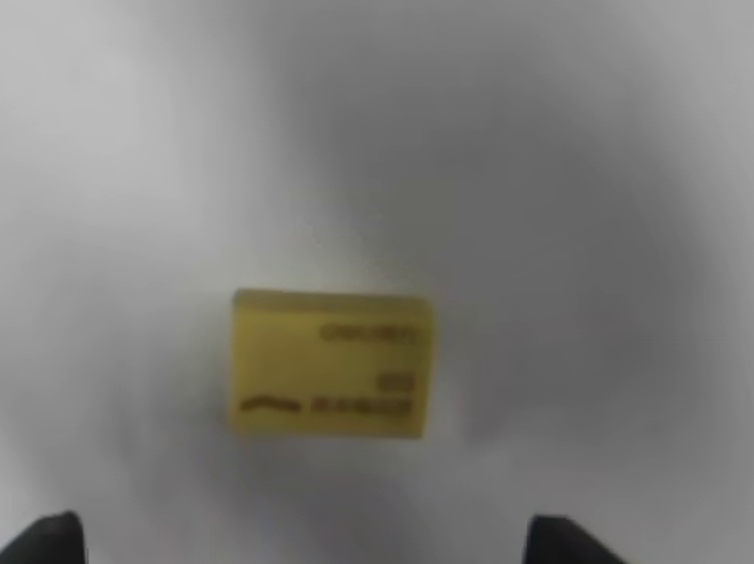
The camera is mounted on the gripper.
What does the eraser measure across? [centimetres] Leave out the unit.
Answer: 3.1
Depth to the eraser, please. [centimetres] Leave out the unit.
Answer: 13.7
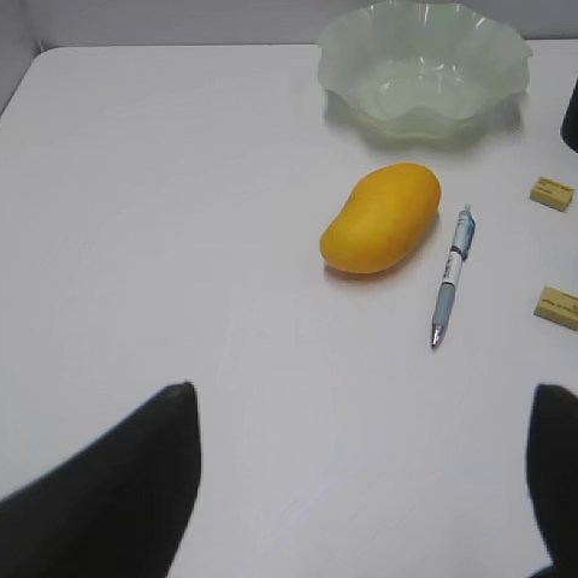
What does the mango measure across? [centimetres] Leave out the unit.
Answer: 6.4
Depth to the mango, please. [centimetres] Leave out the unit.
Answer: 43.7
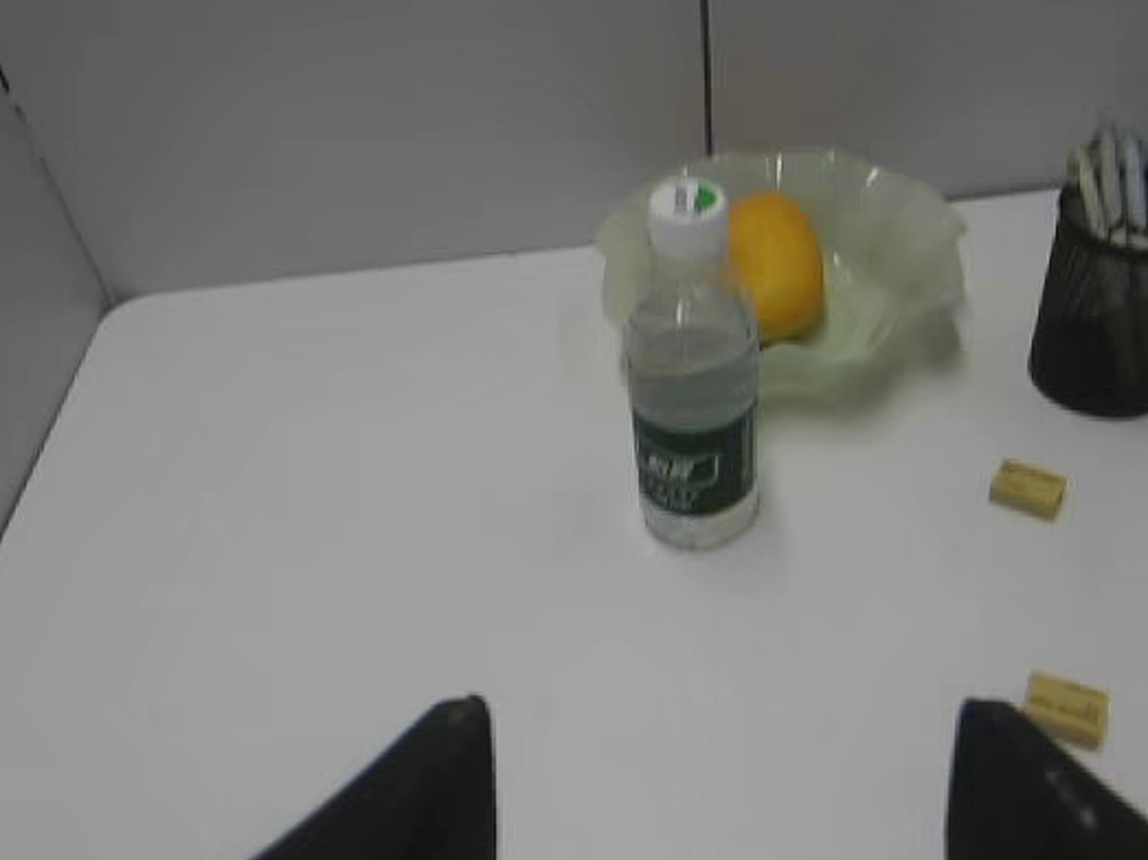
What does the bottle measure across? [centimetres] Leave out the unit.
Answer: 5.8
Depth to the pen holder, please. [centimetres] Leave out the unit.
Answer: 53.2
